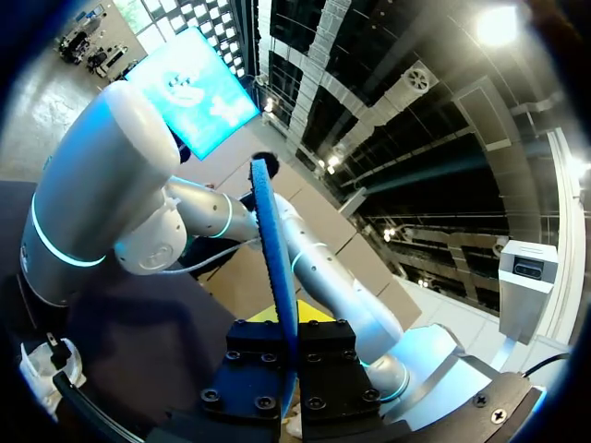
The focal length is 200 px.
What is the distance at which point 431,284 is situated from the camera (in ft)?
22.370

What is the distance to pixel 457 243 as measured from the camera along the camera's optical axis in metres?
4.765

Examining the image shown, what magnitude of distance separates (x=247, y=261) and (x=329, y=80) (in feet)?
16.295

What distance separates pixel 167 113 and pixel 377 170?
6669 millimetres

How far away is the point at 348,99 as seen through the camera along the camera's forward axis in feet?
13.956

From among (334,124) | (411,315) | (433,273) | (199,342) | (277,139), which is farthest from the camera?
(277,139)

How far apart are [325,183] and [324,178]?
22.7cm

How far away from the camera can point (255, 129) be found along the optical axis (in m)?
8.606

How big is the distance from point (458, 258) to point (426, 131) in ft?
14.862

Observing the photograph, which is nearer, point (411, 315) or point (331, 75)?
point (411, 315)

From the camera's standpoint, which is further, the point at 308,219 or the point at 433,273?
the point at 433,273

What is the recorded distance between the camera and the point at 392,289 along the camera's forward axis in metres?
2.058

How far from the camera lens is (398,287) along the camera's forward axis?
2066 millimetres

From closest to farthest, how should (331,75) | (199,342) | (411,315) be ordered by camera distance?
(199,342) < (411,315) < (331,75)

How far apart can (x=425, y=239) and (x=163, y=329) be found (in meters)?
8.002

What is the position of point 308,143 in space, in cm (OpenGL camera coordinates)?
(67.9, 370.5, -820.8)

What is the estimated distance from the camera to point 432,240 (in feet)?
19.147

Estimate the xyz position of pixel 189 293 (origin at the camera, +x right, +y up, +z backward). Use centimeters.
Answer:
(-48.6, -31.8, -78.2)

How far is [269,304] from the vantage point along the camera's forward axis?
2.098 meters

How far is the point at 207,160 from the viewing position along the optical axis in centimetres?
227.0

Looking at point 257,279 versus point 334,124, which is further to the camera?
point 334,124

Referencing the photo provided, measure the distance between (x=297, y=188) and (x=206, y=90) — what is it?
1.425 meters

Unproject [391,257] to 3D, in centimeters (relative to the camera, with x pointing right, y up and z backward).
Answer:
(460.7, -151.2, -836.4)
